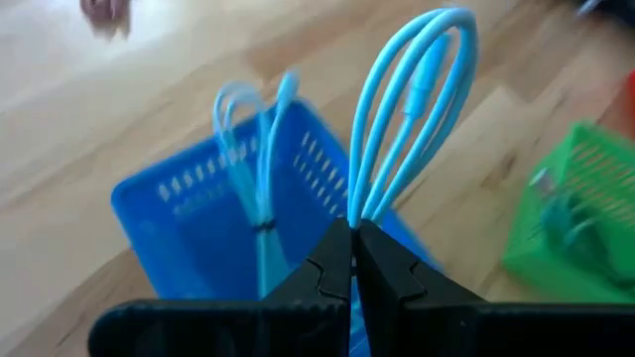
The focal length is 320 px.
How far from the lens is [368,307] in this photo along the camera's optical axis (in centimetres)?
7.9

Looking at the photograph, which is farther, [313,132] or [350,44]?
[350,44]

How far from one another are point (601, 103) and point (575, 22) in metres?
0.12

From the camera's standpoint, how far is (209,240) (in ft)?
0.67

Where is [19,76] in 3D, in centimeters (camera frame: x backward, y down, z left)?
(-23.2, -7.6, 21.9)

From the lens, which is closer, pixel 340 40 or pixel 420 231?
pixel 420 231

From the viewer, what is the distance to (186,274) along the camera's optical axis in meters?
0.17

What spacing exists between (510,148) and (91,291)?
332 mm

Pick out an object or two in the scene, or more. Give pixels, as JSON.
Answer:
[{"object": "looped light blue cable", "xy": [412, 109]}]

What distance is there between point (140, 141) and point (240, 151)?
0.320 feet

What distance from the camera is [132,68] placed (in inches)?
9.83

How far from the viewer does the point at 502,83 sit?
0.31 meters

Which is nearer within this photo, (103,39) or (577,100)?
(103,39)

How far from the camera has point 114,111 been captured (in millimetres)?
234

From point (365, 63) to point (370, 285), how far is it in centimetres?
25.3

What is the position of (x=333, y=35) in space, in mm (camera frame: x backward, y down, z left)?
(-299, -137, -13)

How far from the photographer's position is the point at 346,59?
0.29 m

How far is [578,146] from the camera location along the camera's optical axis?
0.765 feet
